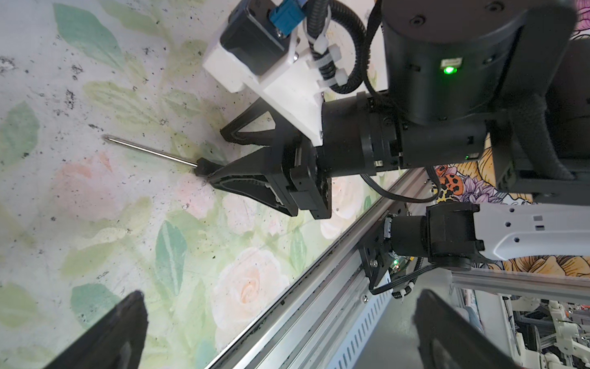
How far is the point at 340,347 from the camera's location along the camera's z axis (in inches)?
14.74

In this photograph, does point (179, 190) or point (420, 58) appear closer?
point (420, 58)

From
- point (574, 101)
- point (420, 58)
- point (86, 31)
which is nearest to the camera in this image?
point (420, 58)

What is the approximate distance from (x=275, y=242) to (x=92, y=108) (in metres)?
0.205

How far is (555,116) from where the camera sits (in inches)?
5.90

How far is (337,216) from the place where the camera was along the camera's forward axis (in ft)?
1.324

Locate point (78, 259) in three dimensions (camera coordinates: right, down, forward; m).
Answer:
(-0.141, 0.045, 0.179)

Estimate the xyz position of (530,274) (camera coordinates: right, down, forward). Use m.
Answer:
(0.524, 0.183, 0.663)

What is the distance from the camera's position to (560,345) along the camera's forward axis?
0.995 m

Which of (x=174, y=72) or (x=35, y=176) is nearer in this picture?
(x=35, y=176)

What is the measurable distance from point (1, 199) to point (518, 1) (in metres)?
0.268

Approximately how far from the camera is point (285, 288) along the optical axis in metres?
0.315

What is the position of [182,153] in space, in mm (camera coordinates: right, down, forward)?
(-100, -26, 236)

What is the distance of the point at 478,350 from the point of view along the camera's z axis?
0.076 metres

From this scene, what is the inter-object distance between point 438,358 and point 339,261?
0.305m

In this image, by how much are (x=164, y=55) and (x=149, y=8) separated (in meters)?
0.039

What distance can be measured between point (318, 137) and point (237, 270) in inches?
6.05

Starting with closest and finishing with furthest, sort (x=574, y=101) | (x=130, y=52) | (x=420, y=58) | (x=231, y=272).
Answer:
1. (x=420, y=58)
2. (x=574, y=101)
3. (x=130, y=52)
4. (x=231, y=272)

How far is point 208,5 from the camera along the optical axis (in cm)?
26.8

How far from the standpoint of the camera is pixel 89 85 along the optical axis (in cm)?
18.6

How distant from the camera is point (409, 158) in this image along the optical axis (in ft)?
0.612

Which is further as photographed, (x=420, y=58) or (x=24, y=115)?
(x=24, y=115)

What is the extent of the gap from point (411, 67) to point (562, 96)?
0.315 ft
